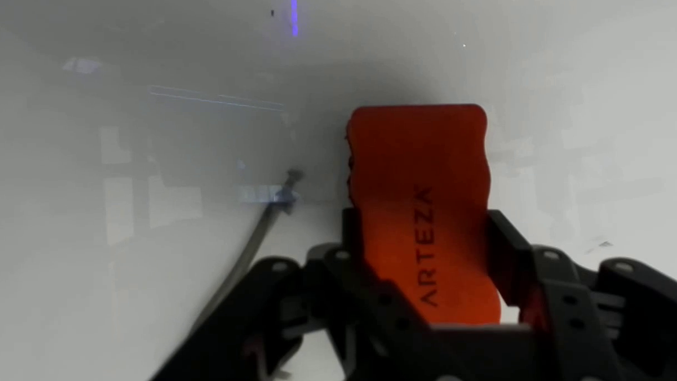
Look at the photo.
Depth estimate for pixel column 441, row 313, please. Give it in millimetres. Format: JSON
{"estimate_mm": 154}

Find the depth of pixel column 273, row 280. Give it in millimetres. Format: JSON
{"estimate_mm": 111}

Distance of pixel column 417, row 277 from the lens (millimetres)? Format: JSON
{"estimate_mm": 154}

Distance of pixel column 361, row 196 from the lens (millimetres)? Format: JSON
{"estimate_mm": 156}

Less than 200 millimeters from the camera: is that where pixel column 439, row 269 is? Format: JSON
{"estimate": true}

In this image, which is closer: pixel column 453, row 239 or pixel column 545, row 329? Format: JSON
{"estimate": "pixel column 545, row 329"}

